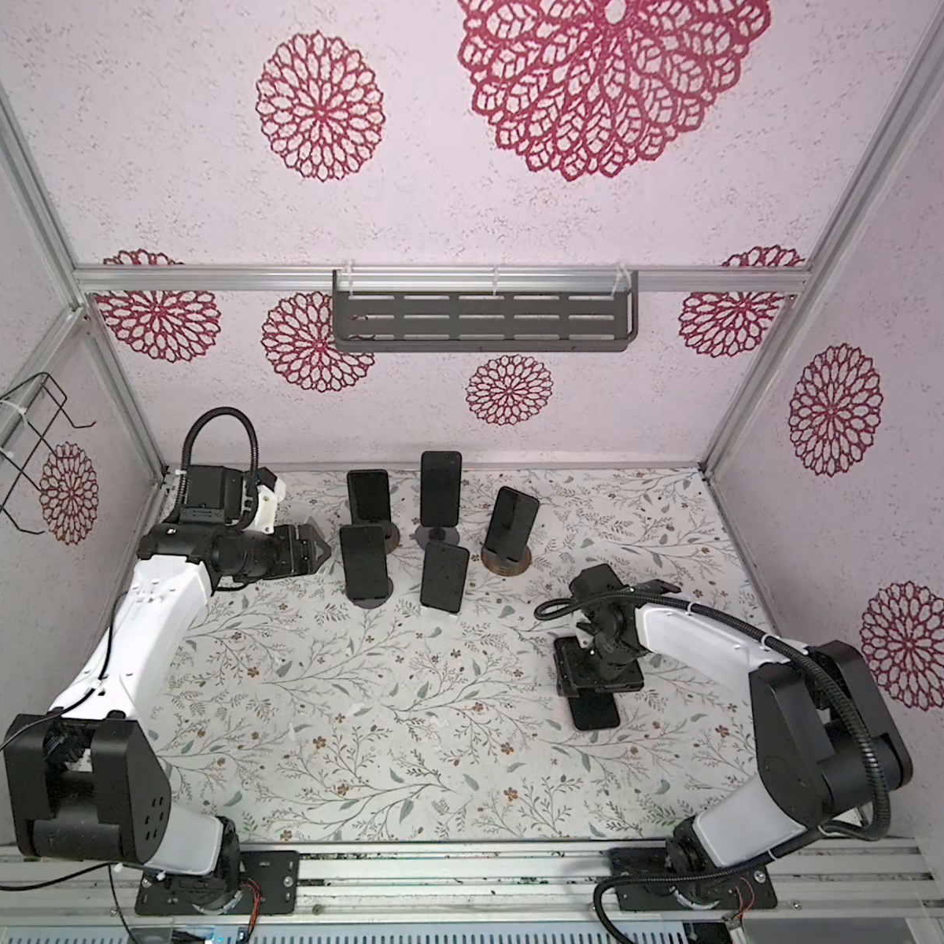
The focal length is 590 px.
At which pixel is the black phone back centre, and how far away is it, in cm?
(441, 477), 102.1 cm
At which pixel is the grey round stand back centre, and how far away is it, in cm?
(445, 534), 112.1 cm
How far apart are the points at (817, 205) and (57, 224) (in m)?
1.15
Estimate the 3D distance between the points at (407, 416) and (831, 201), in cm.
75.7
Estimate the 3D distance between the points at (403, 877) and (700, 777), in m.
0.45
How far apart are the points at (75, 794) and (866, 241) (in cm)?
120.1
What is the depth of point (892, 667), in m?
0.83
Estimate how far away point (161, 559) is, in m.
0.57
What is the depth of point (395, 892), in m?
0.75
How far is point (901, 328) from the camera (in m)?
0.82
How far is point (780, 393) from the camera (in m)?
1.07
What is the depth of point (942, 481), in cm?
74.8
